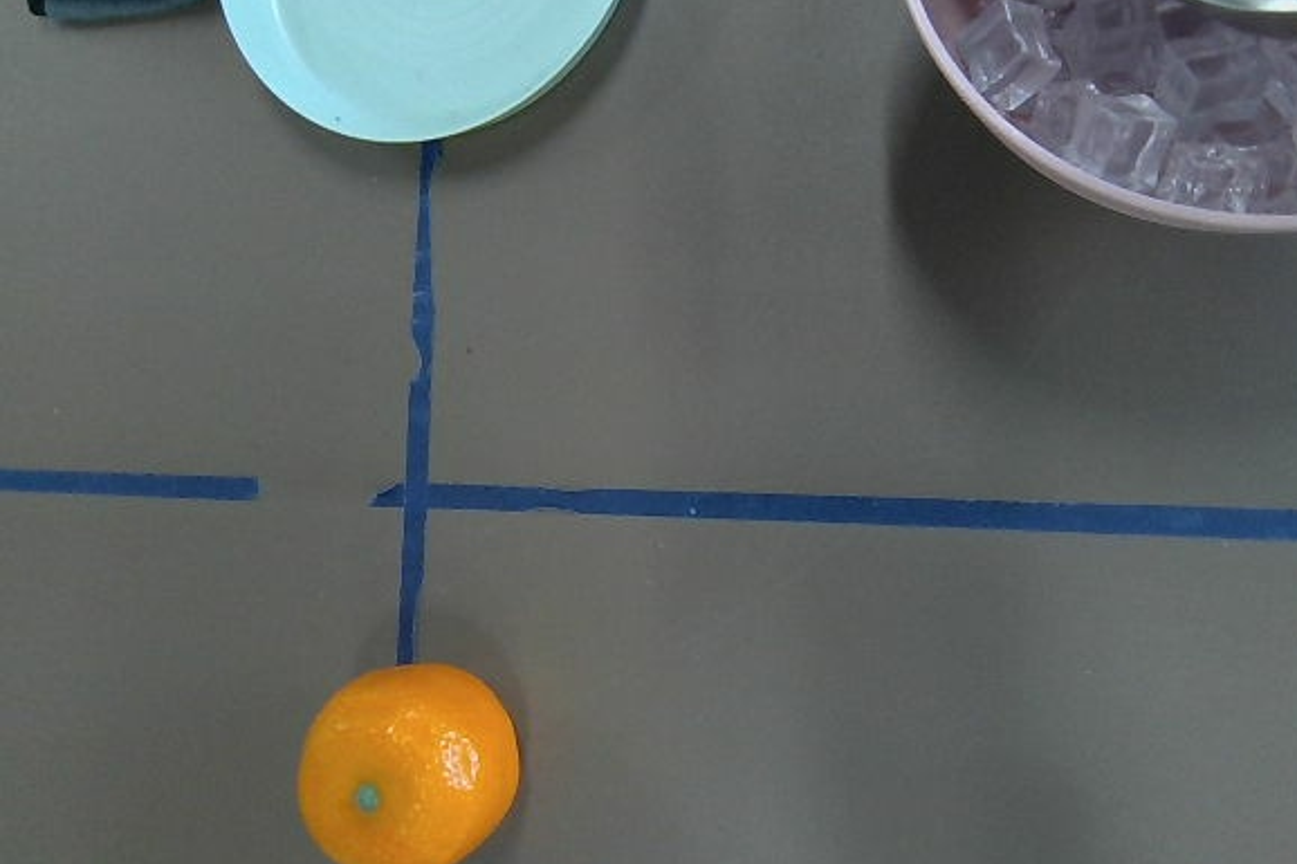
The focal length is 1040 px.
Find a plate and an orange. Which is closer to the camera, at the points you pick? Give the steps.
Plate: pixel (411, 1), depth ~ 42.2 cm
Orange: pixel (411, 750), depth ~ 34.8 cm
Compare the depths: 34.8 < 42.2
Closer to the camera: orange
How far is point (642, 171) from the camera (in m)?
0.397
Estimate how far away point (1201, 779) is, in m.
0.338
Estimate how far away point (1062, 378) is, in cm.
35.5
